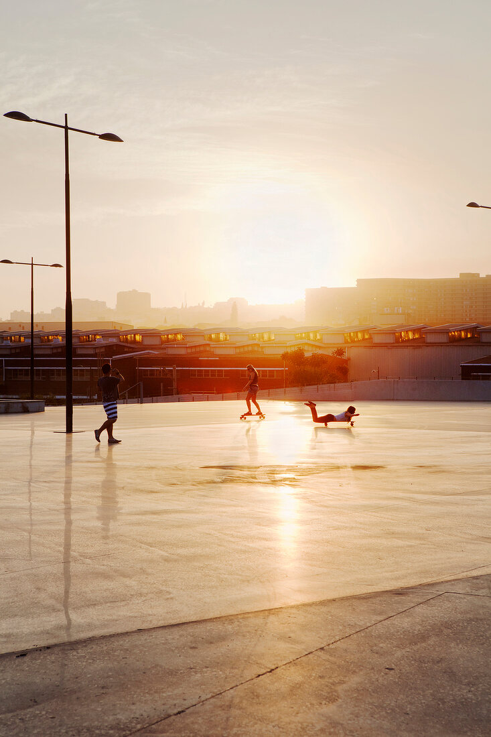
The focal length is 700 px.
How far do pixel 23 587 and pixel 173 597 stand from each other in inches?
44.6

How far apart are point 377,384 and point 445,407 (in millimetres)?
10909

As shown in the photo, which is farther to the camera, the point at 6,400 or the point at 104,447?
the point at 6,400

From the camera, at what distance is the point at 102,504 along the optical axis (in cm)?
823

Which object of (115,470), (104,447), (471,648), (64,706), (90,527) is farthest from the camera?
(104,447)

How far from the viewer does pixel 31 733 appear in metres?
3.05

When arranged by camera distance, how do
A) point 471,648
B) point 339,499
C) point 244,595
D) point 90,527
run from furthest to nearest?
point 339,499 → point 90,527 → point 244,595 → point 471,648

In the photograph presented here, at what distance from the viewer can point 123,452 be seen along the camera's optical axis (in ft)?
45.3

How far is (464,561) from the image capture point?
572 cm

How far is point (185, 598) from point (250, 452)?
29.0 ft

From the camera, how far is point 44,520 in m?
7.38

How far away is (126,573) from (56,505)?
3118 mm

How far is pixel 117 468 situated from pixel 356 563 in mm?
6491

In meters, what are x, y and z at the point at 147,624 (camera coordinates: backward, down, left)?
(-4.31, 1.59, 0.61)

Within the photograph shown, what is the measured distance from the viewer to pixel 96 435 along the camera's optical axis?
50.4 ft

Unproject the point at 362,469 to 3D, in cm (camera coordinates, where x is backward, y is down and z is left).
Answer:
(-1124, 163, -188)

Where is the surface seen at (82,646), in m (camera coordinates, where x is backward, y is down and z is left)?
(-3.97, 1.59, 0.93)

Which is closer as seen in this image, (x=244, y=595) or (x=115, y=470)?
(x=244, y=595)

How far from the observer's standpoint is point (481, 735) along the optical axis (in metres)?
3.04

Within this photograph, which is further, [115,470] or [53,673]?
[115,470]

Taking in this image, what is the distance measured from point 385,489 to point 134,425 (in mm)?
13114

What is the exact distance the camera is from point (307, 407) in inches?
1320

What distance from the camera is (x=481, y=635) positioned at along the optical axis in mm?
4094
